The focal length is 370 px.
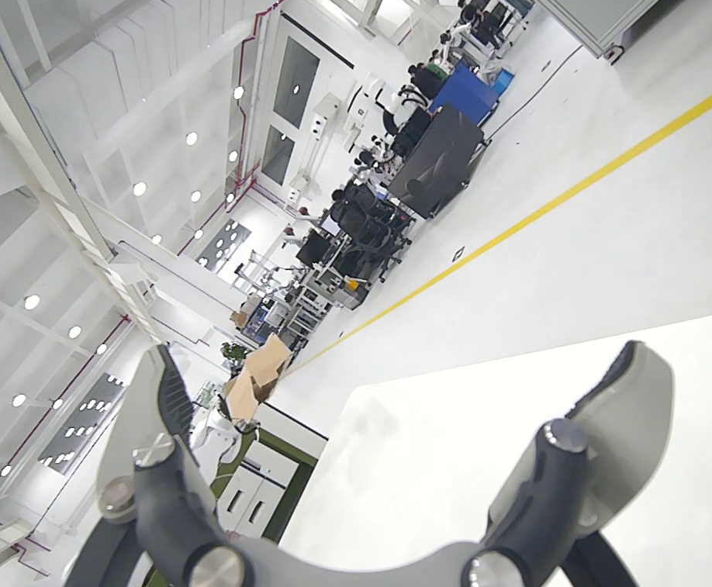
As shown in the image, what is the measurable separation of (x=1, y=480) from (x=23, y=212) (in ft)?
13.980

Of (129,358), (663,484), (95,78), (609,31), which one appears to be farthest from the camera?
(129,358)

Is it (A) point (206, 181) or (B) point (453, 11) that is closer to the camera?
(B) point (453, 11)

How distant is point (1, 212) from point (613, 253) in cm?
619.9

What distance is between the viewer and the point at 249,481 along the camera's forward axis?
174.7cm

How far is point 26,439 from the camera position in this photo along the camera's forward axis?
5932 mm

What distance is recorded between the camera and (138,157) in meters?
5.413

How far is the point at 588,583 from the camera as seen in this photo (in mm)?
66

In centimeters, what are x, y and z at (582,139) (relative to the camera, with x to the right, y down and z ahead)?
(135.5, -92.8, 215.7)

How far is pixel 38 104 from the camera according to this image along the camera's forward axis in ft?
11.464

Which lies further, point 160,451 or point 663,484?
point 663,484

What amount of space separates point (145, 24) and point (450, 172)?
3.538 m

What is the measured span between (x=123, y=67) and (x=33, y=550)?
6553 mm

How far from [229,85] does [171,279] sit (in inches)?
128.55

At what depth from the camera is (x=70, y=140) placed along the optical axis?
398.5 centimetres

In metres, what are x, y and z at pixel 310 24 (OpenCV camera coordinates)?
(-0.758, -4.469, 6.328)

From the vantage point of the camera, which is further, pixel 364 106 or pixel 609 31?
pixel 364 106

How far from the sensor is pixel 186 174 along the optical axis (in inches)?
263.69

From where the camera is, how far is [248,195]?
714.4cm

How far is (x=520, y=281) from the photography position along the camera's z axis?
186.9cm

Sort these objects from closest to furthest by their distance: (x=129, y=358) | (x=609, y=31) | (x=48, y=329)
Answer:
(x=609, y=31), (x=48, y=329), (x=129, y=358)

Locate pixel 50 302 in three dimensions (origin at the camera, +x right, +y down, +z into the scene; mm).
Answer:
(-4651, 130, 5657)

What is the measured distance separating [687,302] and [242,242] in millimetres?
6645
